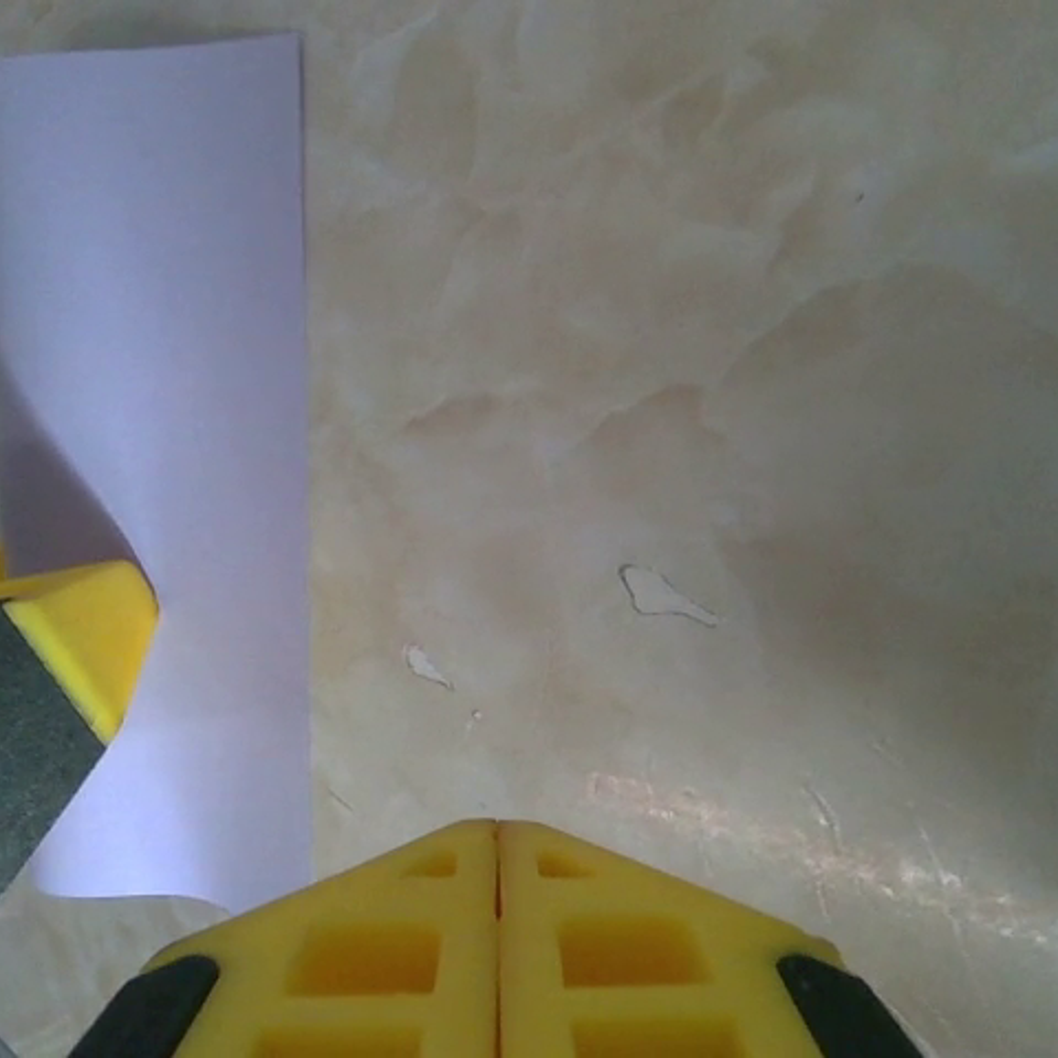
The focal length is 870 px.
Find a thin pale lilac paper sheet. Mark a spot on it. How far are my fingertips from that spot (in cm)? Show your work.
Where the fingertips would meet: pixel (499, 866), depth: about 9.3 cm
Thin pale lilac paper sheet: pixel (137, 170), depth: about 18.6 cm
Forward = object depth - fingertip depth = 18.6 - 9.3 = 9.3 cm
Right of the fingertips: about -7.8 cm
Down from the fingertips: about -11.5 cm
Distance = sqrt(forward^2 + right^2 + down^2) = sqrt(9.3^2 + (-7.8)^2 + (-11.5)^2) = 16.7 cm
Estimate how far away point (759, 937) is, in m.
0.066
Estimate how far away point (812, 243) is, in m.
0.109
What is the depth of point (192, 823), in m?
0.212
